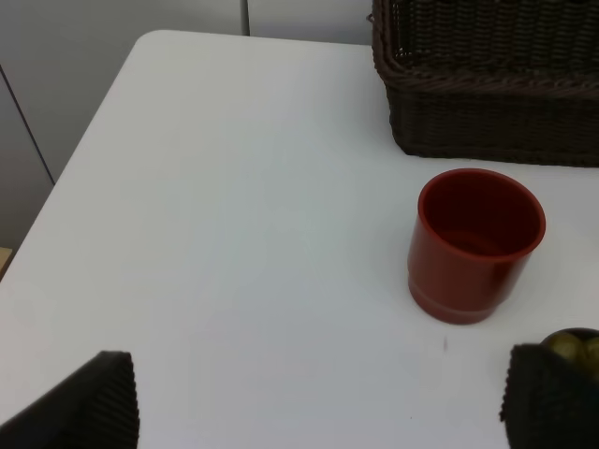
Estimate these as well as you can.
Seen from the camera, of the cup at (476, 243) and the mangosteen at (573, 347) the further one is the cup.
Of the point at (495, 86) and the point at (531, 166), the shallower in depth is the point at (495, 86).
Going straight from the mangosteen at (573, 347) to the cup at (476, 243) covers 112mm.
Straight-line distance, the point at (531, 166) to the point at (244, 373): 318mm.
The camera's distance to the point at (334, 284) comes out to 429mm.
The depth of the point at (244, 373) is 380mm.
The picture puts the point at (183, 368) at a depth of 381mm.
